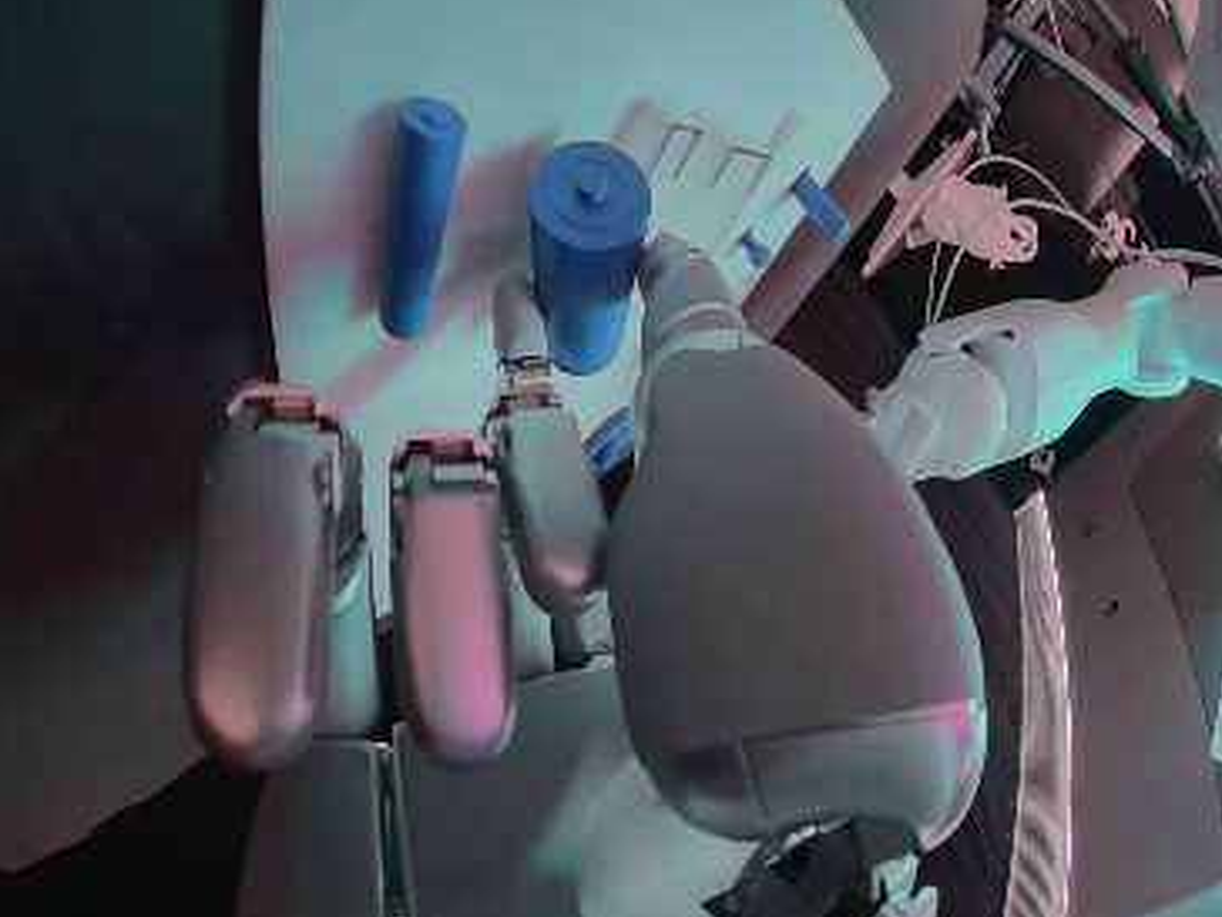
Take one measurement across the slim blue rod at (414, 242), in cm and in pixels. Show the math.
True size ≈ 4.9 cm
Opposite edges: (401, 338), (435, 102)
Apparent size = √((435 - 401)² + (338 - 102)²) = 238 px
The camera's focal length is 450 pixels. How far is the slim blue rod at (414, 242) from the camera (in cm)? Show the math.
Distance from the camera = focal length × true size / apparent size = 450 × 4.9 / 238 = 9.3 cm
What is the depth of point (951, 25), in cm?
28.8
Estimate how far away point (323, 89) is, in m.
0.066
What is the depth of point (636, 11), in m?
0.105
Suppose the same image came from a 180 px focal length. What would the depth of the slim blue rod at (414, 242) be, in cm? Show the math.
Distance from the camera = focal length × true size / apparent size = 180 × 4.9 / 238 = 3.7 cm
